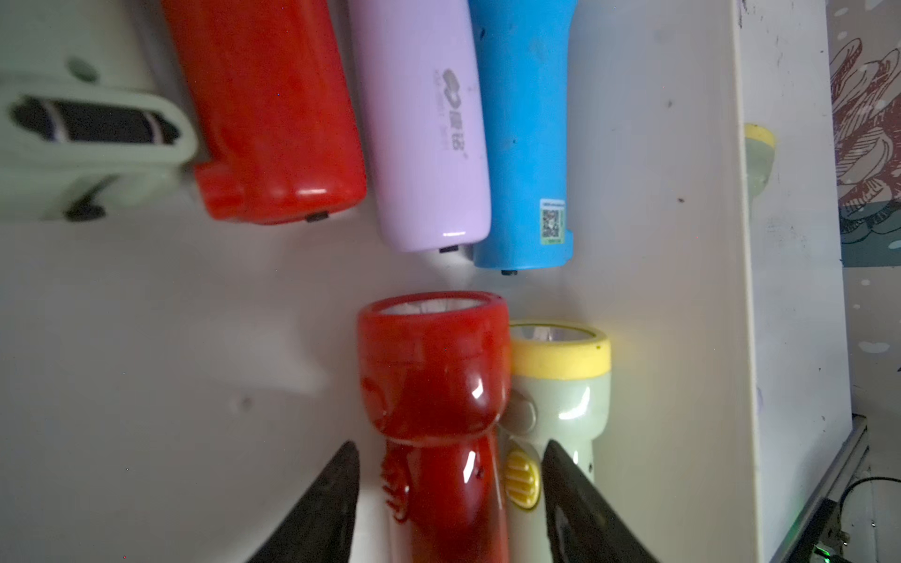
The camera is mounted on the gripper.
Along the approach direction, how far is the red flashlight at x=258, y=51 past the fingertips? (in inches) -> About 0.7 inches.
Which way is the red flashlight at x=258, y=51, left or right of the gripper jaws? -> Left.
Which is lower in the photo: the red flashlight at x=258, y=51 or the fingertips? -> The fingertips.
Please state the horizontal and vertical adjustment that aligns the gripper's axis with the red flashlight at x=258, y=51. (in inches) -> 1.6 inches left and 3.8 inches up.
